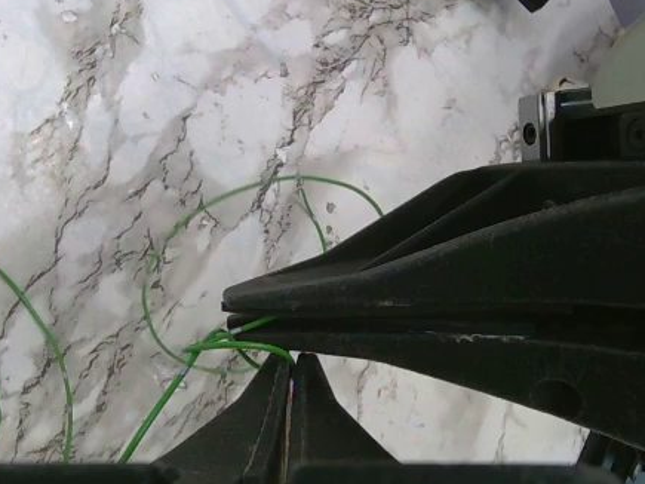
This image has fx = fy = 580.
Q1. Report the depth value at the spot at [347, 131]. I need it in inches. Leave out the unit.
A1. 12.7

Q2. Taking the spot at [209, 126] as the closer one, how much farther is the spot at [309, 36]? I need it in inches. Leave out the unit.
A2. 1.7

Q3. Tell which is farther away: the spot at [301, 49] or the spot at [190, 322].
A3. spot at [301, 49]

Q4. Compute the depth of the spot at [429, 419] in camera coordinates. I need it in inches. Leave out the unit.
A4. 13.0

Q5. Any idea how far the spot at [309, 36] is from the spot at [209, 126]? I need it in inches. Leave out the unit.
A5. 3.3

